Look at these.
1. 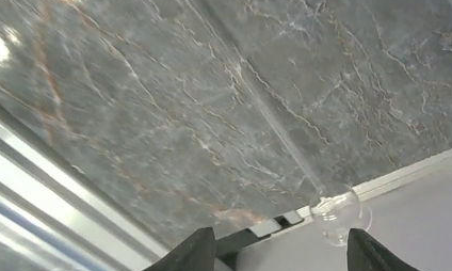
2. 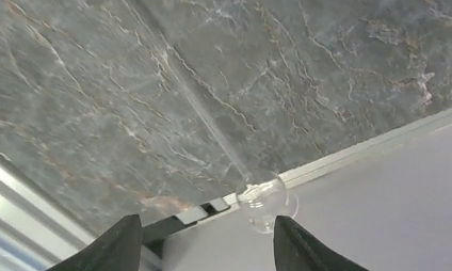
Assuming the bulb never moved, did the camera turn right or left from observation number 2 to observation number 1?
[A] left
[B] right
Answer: [A] left
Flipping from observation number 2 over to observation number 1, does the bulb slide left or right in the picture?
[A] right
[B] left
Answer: [A] right
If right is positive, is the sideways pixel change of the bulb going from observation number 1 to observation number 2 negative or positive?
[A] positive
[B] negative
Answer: [B] negative
